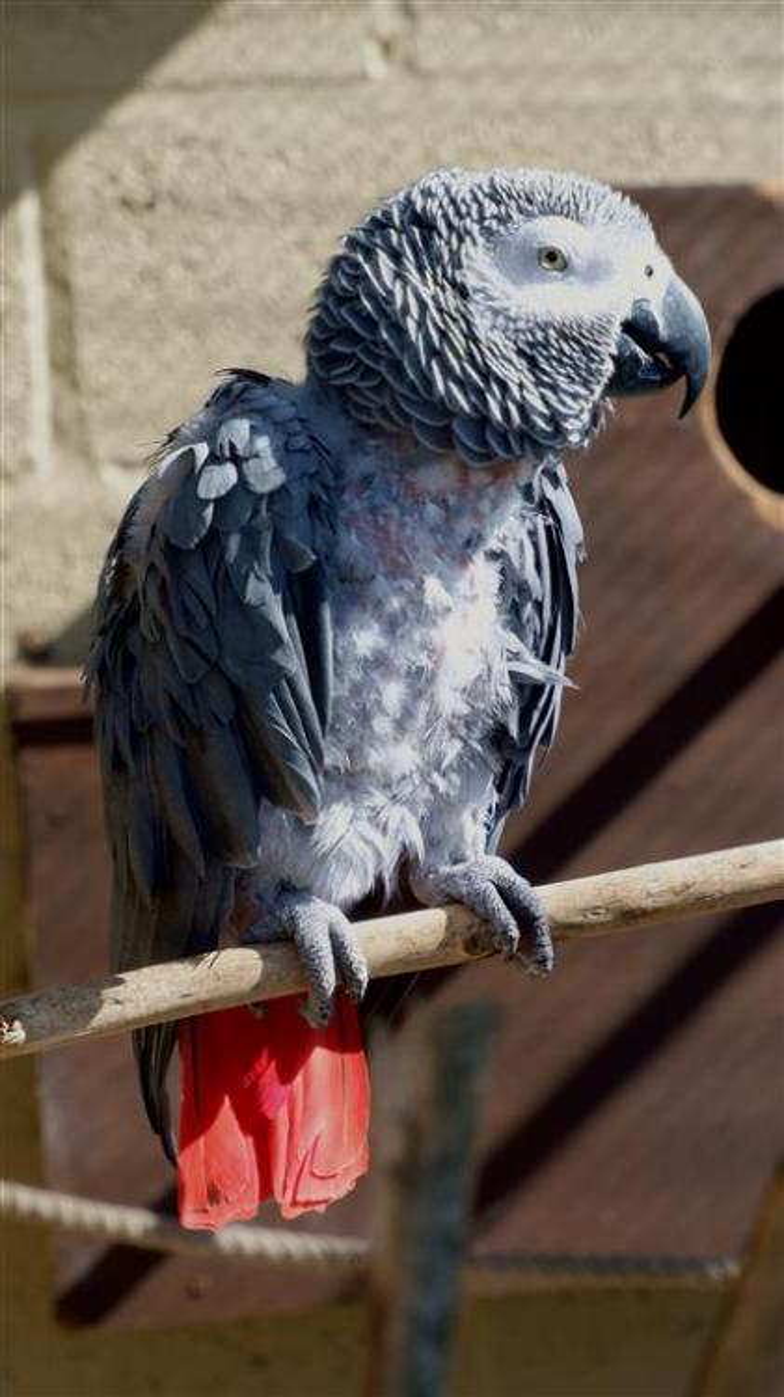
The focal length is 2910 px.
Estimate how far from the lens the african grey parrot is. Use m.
0.844

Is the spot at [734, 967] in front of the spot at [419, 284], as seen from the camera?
No.

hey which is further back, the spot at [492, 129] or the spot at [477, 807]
spot at [492, 129]

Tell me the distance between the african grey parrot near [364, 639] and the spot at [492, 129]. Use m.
0.333

